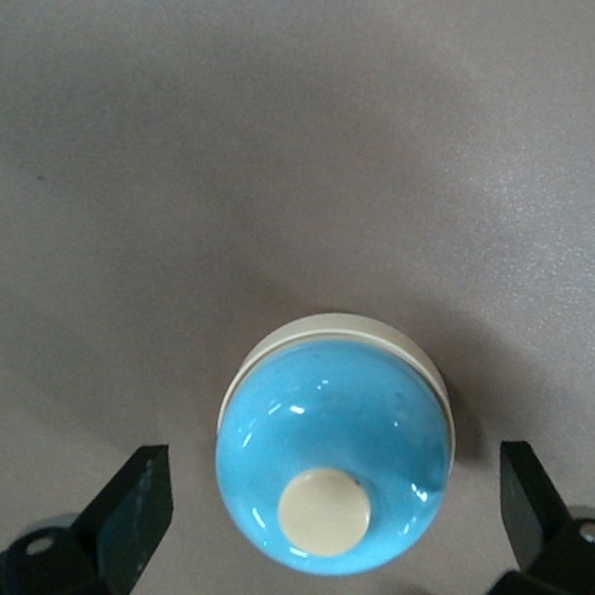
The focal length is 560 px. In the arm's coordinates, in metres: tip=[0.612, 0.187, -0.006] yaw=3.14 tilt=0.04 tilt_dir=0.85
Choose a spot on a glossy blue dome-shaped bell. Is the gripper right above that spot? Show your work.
Glossy blue dome-shaped bell: pixel (334, 465)
Where the gripper would land: (334, 453)
Gap right in the picture ≈ 0.004 m
Gap up in the picture ≈ 0.020 m, ignoring height (the point only appears below the landing spot because of the viewpoint)
Picture right, in the arm's axes = (cos(yaw), sin(yaw)) = (cos(3.14), sin(3.14)) = (-1.000, 0.002)
Picture up, in the arm's axes = (-sin(yaw), cos(yaw)) = (-0.002, -1.000)
Move = gap right × picture right + gap up × picture up = 0.004 × (-1.000, 0.002) + 0.020 × (-0.002, -1.000) = (-0.004, -0.020) m
New position = tip + move = (0.612, 0.187) + (-0.004, -0.020) = (0.608, 0.167) m
Distance to move = √((-0.004)² + (-0.020)²) = 0.02040 m
Lined up (within 0.02 m)? 0.02040 ≥ 0.02, so no
